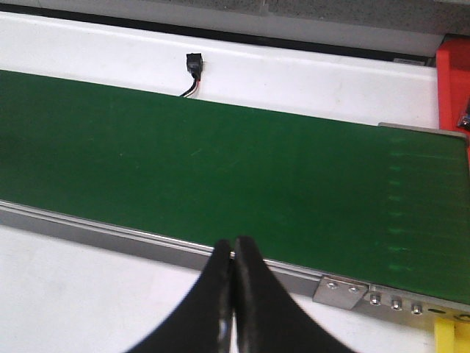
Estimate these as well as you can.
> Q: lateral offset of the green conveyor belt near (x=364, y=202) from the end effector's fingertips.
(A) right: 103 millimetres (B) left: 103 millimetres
A
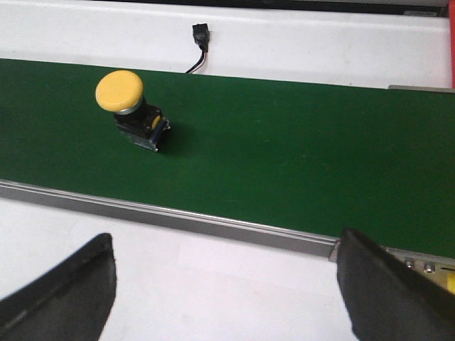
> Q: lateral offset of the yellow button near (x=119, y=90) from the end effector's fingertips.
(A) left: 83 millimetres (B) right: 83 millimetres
A
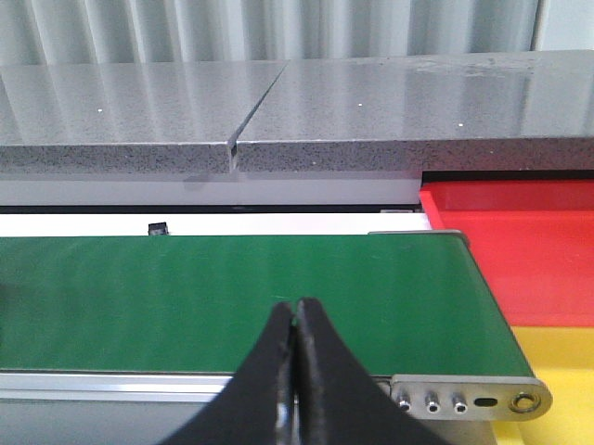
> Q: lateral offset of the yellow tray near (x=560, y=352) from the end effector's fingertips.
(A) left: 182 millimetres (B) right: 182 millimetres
B
